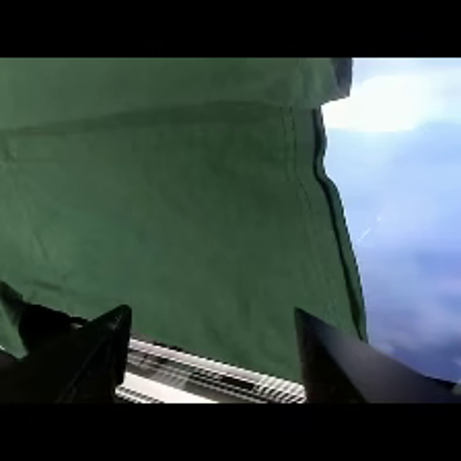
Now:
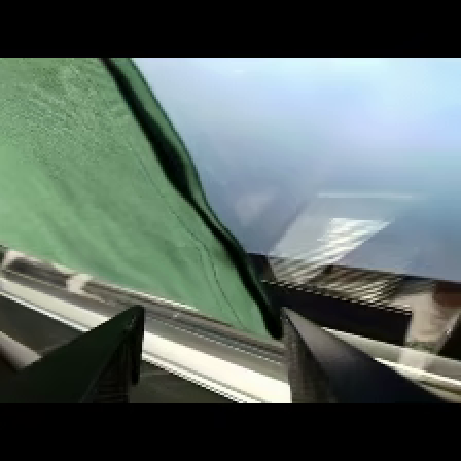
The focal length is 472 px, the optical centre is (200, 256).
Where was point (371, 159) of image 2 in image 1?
[450, 329]
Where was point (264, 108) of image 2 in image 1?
[401, 296]
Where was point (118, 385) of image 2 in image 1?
on the gripper
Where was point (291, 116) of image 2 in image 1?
[414, 303]
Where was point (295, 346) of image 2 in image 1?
on the gripper
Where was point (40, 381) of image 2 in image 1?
on the gripper
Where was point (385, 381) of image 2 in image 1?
on the gripper
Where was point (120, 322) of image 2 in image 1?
on the gripper
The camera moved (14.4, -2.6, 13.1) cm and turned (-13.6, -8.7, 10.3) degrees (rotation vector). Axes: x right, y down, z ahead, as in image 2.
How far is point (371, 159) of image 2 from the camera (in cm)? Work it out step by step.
Same point in image 1: (450, 329)
Lens distortion: small
With the camera's turn undone = (450, 329) rotated by (13.6, 8.7, -10.3) degrees = (551, 161)
Disparity in x = 551 - 371 = 180 px
Pixels from centre = 551 - 200 = 351 px
Depth = (focal length * move right - pixels from centre * move ahead) / disparity = (472 * 14.4 - 351 * 13.1) / 180 = (6796.8 - 4598.1) / 180 = 2198.7 / 180 = 12.2 cm
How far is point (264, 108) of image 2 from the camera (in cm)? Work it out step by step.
Same point in image 1: (401, 296)
Lens distortion: small
With the camera's turn undone = (401, 296) rotated by (13.6, 8.7, -10.3) degrees = (491, 135)
Disparity in x = 491 - 264 = 227 px
Pixels from centre = 491 - 200 = 291 px
Depth = (focal length * move right - pixels from centre * move ahead) / disparity = (472 * 14.4 - 291 * 13.1) / 227 = (6796.8 - 3812.1) / 227 = 2984.7 / 227 = 13.1 cm
